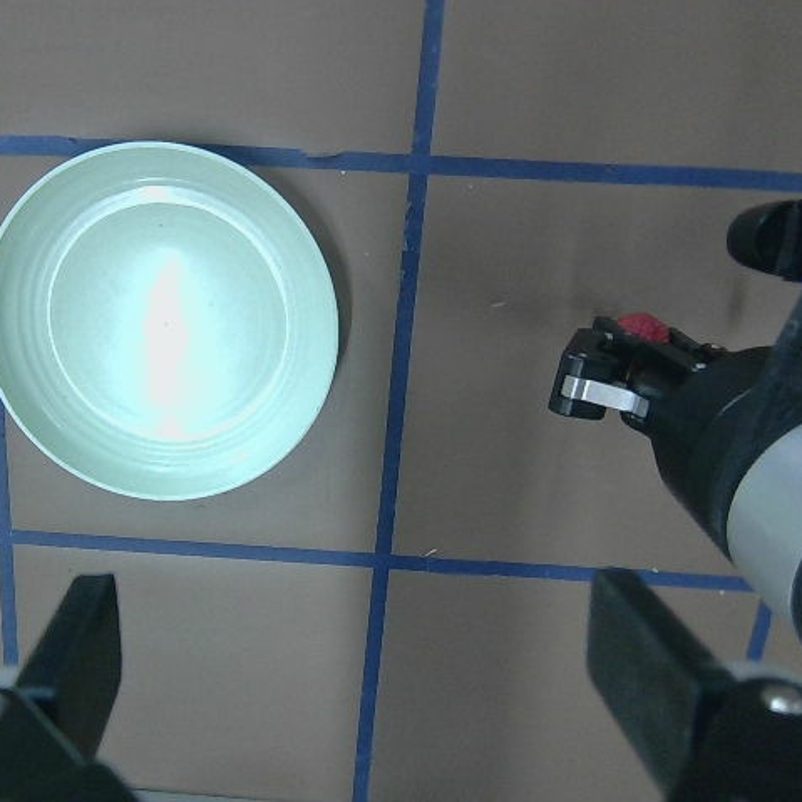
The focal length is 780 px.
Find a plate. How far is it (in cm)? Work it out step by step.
Location: (158, 312)
Opposite edges: (159, 143), (159, 499)
Apparent span = 499 - 143 = 356 px
Real span ~ 20.0 cm
Depth = focal length * real span / apparent span = 780 * 20.0 / 356 = 43.8 cm
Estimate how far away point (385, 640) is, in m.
0.506
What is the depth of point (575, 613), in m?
0.494
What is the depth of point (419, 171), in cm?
42.3
